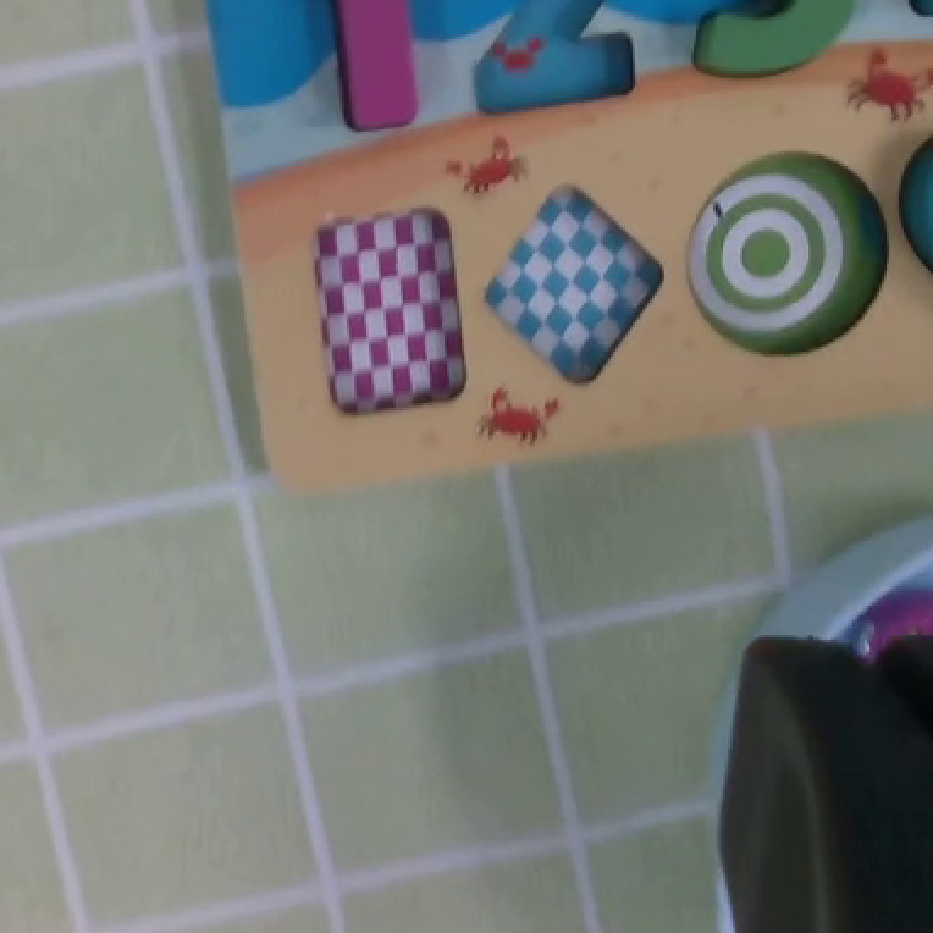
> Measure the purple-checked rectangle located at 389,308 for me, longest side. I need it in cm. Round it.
3 cm
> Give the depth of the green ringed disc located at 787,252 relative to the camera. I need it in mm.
255 mm
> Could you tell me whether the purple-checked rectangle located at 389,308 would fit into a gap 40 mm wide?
yes
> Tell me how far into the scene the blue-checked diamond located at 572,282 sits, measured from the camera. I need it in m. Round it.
0.25 m
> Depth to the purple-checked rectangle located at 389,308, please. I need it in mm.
255 mm
